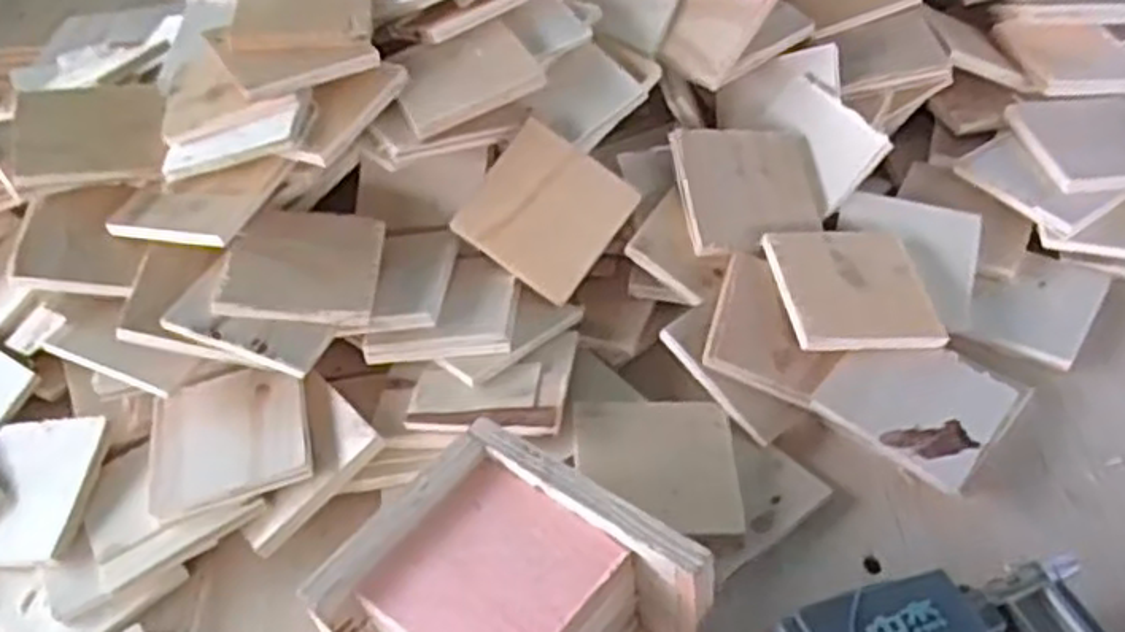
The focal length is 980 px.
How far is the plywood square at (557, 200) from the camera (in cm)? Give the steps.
Endpoints: (586, 153), (502, 268)
Real span ≈ 9.6 cm
Span in pixels = √((586 - 502)² + (268 - 153)²) = 142 px
Depth = focal length · real span / span in pixels = 980 · 9.6 / 142 = 66.3 cm
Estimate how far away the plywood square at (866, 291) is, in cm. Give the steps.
Endpoints: (762, 237), (947, 341)
Real span ≈ 13.6 cm
Span in pixels = √((947 - 762)² + (341 - 237)²) = 212 px
Depth = focal length · real span / span in pixels = 980 · 13.6 / 212 = 62.9 cm
